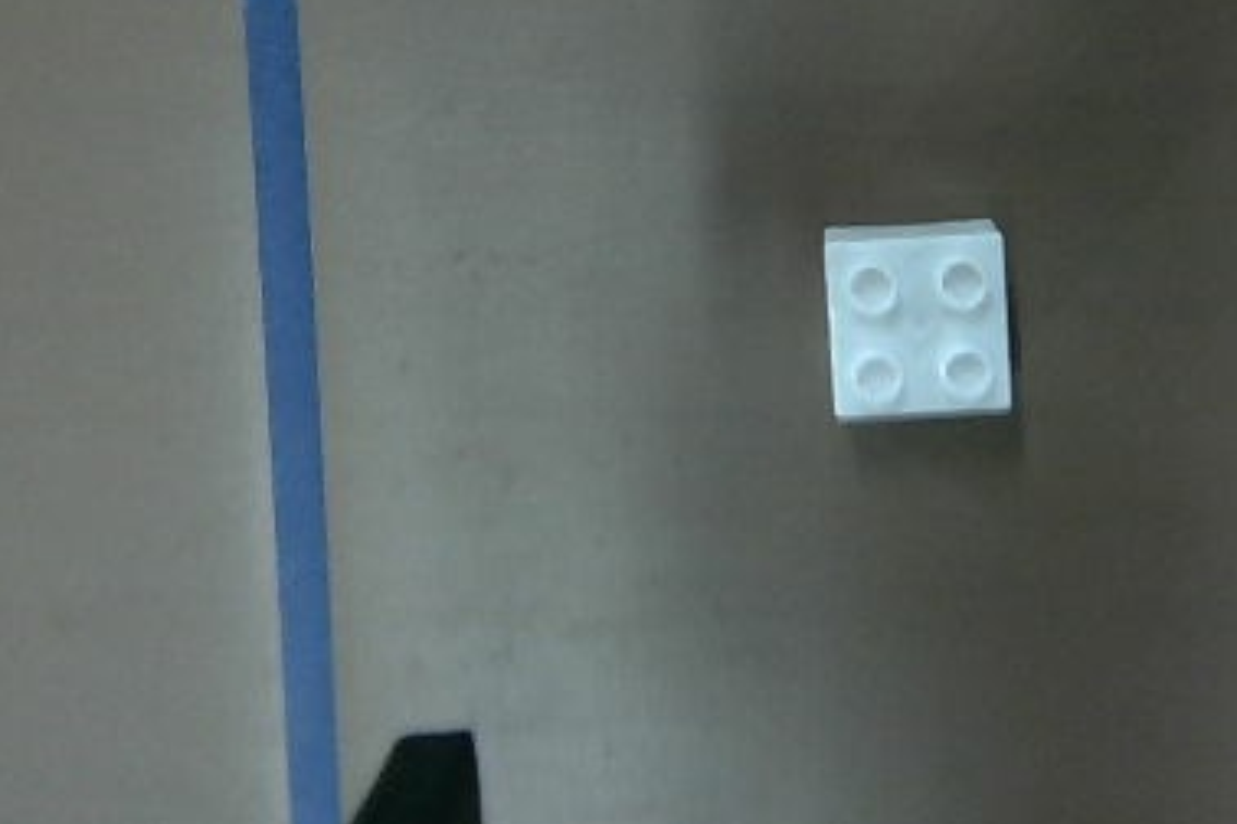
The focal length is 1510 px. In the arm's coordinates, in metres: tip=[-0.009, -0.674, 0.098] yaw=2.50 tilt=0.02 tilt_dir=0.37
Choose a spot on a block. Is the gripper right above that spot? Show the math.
Block: pixel (914, 292)
Going straight down, the gripper lands at: (909, 446)
Gap right in the picture ≈ 0.001 m
Gap up in the picture ≈ 0.029 m
Picture right, in the arm's axes = (cos(yaw), sin(yaw)) = (cos(2.50), sin(2.50)) = (-0.801, 0.598)
Picture up, in the arm's axes = (-sin(yaw), cos(yaw)) = (-0.598, -0.801)
Move = gap right × picture right + gap up × picture up = 0.001 × (-0.801, 0.598) + 0.029 × (-0.598, -0.801) = (-0.018, -0.023) m
Goal = tip + move = (-0.009, -0.674) + (-0.018, -0.023) = (-0.027, -0.697) m
Distance to move = √((-0.018)² + (-0.023)²) = 0.029 m
Lined up (within 0.02 m)? 0.029 ≥ 0.02, so no
